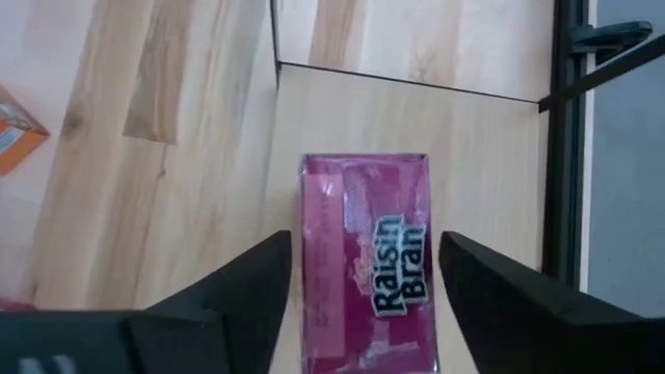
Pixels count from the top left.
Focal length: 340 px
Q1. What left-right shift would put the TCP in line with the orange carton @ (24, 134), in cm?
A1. 22.4 cm to the left.

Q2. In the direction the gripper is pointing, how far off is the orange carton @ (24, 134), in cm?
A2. 13.1 cm.

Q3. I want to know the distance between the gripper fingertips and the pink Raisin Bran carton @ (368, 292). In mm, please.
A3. 18 mm.

